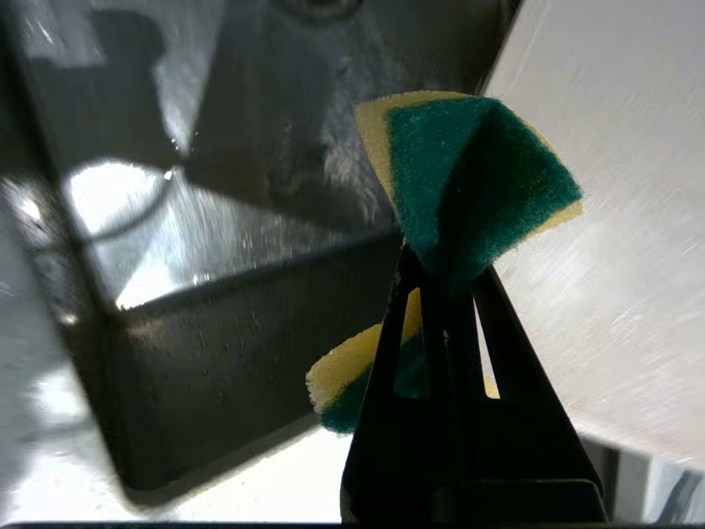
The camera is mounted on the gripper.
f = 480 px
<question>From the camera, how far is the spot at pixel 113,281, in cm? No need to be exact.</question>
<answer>I'd say 38 cm.</answer>
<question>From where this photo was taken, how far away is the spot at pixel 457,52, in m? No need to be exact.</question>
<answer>Depth: 0.51 m.</answer>
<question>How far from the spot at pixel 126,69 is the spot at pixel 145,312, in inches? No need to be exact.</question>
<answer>7 in or so.</answer>
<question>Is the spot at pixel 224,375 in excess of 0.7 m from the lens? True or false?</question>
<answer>False.</answer>
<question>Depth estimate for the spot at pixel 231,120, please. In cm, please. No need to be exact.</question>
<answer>41 cm from the camera.</answer>
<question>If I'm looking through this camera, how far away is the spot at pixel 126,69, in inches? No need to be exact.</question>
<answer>Roughly 15 in from the viewpoint.</answer>
